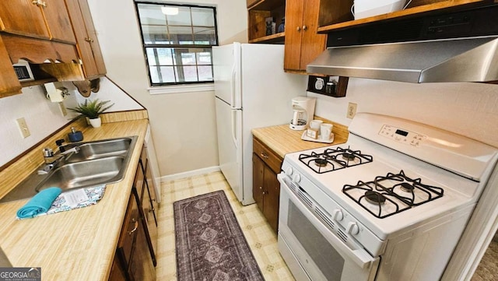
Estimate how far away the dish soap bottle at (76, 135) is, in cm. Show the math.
Endpoints: (67, 135), (83, 135)
Physical span ~ 13.3 cm
Apparent span = 83 - 67 = 16 px
Focal length ~ 210 px
Distance from the camera = focal length * physical span / apparent span = 210 * 13.3 / 16 = 174.6 cm
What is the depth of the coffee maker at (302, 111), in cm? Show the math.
Endpoints: (302, 96), (302, 130)
Physical span ~ 32.0 cm
Apparent span = 130 - 96 = 34 px
Distance from the camera = focal length * physical span / apparent span = 210 * 32.0 / 34 = 197.6 cm
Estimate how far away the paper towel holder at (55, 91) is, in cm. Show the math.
Endpoints: (45, 93), (69, 93)
Physical span ~ 18.4 cm
Apparent span = 69 - 45 = 24 px
Distance from the camera = focal length * physical span / apparent span = 210 * 18.4 / 24 = 161.0 cm
